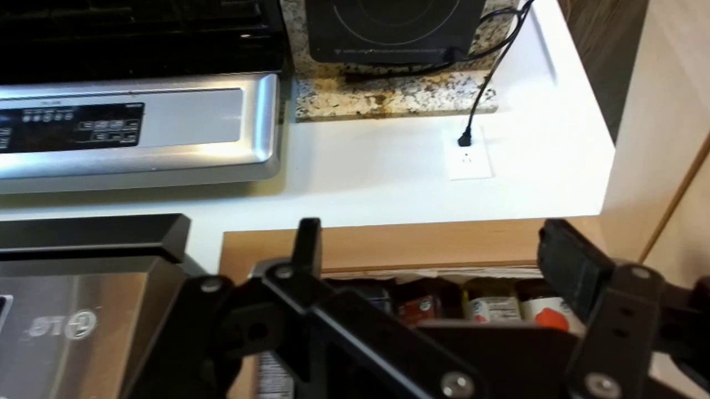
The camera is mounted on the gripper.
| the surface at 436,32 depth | 69.7 cm |
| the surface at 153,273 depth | 28.4 cm |
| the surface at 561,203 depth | 72.4 cm |
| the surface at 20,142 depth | 66.6 cm |
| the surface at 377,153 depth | 79.3 cm |
